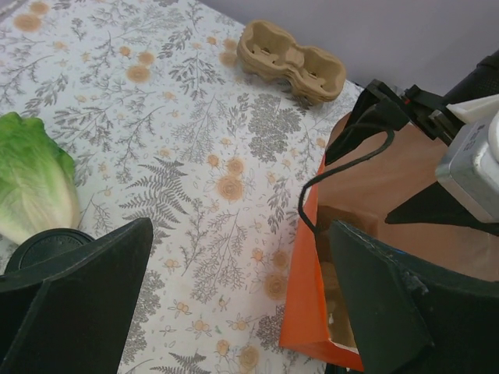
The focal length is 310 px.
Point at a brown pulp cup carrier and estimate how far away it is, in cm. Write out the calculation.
Location: (269, 52)
Edge pixels: (240, 39), (342, 87)
Span in pixels = √((342 − 240)² + (87 − 39)²) = 113 px
Physical span ≈ 21.3 cm
Distance = focal length × physical span ÷ span in pixels = 310 × 21.3 ÷ 113 = 58.4 cm
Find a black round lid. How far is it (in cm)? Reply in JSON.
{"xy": [47, 245], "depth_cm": 30.3}
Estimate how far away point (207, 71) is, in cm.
58.7
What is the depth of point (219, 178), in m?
0.510
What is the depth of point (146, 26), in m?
0.589
